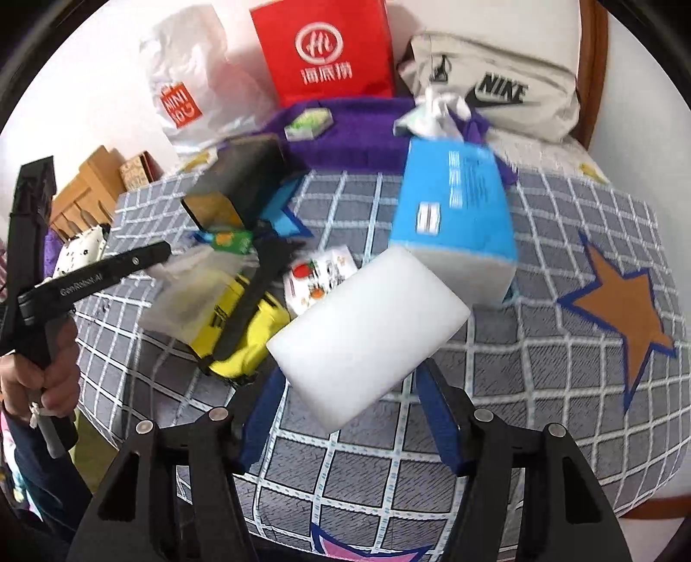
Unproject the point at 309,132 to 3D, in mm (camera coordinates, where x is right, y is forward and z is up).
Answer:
(-64, 352, 249)

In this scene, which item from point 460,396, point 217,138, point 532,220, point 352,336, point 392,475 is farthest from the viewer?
point 217,138

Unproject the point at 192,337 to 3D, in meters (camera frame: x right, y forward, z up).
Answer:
(-0.121, 0.175, -0.033)

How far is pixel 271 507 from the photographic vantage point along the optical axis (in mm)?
128

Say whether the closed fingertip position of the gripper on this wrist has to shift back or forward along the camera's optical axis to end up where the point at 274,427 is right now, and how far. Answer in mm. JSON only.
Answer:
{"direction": "forward", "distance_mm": 35}

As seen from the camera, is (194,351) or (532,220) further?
(532,220)

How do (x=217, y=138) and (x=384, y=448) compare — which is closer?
(x=384, y=448)

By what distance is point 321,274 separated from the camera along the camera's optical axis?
218 millimetres

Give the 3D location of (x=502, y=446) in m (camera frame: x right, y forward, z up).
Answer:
(0.043, 0.058, -0.044)

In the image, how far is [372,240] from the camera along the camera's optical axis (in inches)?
9.46

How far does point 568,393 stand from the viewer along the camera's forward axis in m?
0.132

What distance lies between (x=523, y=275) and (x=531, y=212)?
0.096 m

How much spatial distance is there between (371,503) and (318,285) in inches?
6.42

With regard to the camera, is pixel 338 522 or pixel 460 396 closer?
pixel 460 396

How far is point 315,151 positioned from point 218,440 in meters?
0.313

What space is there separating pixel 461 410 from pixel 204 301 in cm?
20.3

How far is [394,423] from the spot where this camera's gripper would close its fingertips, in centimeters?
6.1

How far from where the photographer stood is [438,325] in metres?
0.102

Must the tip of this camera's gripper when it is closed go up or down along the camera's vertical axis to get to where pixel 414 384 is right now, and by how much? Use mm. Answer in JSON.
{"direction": "down", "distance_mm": 24}

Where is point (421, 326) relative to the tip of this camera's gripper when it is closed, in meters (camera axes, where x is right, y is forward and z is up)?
(0.027, -0.026, 0.024)

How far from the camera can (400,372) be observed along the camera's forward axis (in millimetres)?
99

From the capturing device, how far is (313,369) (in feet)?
0.333

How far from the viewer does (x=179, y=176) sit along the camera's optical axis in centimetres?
36.0

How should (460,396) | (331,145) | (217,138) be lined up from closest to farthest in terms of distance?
(460,396), (331,145), (217,138)

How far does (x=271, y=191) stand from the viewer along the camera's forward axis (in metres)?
0.295

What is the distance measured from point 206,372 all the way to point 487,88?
0.535m

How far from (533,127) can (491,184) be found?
325 mm
